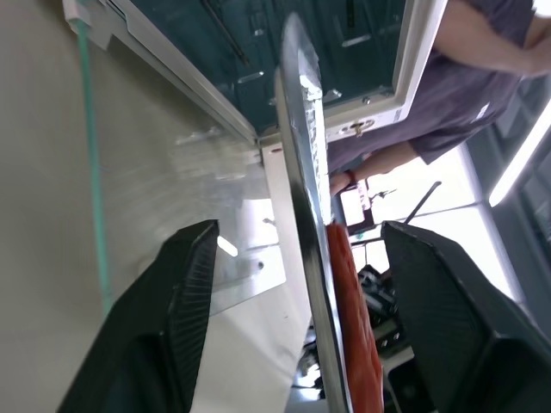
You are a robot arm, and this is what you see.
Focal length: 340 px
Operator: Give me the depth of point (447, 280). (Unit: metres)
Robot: 0.067 metres.
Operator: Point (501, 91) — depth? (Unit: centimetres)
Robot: 89.0 centimetres.
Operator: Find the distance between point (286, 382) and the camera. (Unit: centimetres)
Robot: 35.4 centimetres.
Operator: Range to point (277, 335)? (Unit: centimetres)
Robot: 35.8 centimetres.
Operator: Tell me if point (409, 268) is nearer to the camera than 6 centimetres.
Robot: Nope.
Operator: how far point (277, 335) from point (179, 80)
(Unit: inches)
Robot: 10.4 inches.
